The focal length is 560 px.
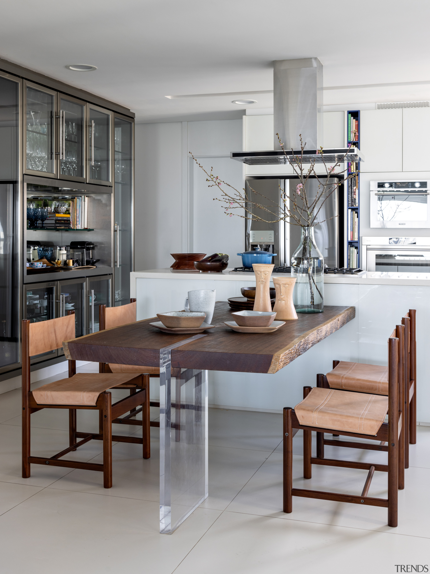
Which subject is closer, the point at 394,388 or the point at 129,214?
the point at 394,388

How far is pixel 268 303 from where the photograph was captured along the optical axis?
265 cm

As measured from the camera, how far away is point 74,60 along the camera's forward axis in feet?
13.4

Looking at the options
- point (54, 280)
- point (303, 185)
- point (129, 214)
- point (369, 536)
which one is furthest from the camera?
point (129, 214)

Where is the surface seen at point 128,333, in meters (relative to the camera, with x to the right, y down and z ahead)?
(-0.35, 0.19, 2.29)

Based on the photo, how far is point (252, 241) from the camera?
5602 millimetres

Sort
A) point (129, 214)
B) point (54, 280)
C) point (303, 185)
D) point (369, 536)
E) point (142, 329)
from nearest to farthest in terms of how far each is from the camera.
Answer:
point (369, 536) → point (142, 329) → point (303, 185) → point (54, 280) → point (129, 214)

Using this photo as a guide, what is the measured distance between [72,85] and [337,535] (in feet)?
13.5

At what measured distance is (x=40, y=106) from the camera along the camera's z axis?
172 inches

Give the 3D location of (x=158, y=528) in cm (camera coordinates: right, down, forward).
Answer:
(-21, 88, 207)

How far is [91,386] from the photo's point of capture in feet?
8.35

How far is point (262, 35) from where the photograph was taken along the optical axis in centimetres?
357

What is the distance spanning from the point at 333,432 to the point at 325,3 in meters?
2.31

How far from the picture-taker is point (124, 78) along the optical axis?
4.54 metres

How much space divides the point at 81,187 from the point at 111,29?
167cm

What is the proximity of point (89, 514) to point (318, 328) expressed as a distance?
1194 millimetres

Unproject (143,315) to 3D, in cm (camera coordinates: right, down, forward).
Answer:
(-48, 19, 376)

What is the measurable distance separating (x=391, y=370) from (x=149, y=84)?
356cm

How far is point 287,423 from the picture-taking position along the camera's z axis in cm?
210

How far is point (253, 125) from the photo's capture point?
5.58 m

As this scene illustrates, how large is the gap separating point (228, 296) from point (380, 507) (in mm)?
1697

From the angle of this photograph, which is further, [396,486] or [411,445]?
[411,445]

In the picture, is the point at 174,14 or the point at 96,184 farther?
the point at 96,184
